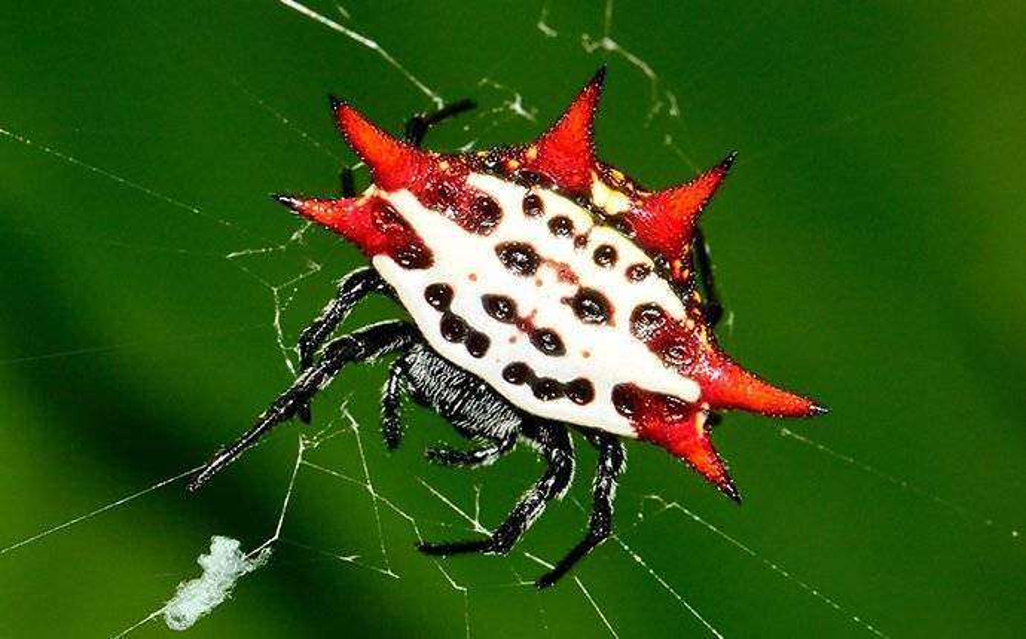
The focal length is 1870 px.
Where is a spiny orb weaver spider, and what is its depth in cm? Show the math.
Location: (530, 309)
Edge pixels: (280, 198), (820, 412)
Size in the image = √((820 - 280)² + (412 - 198)²) = 581 px
True size ≈ 1.2 cm
Distance = focal length × true size / size in the image = 1870 × 1.2 / 581 = 3.9 cm
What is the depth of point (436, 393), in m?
0.043
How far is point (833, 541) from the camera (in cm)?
4.4
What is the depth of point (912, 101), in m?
0.048
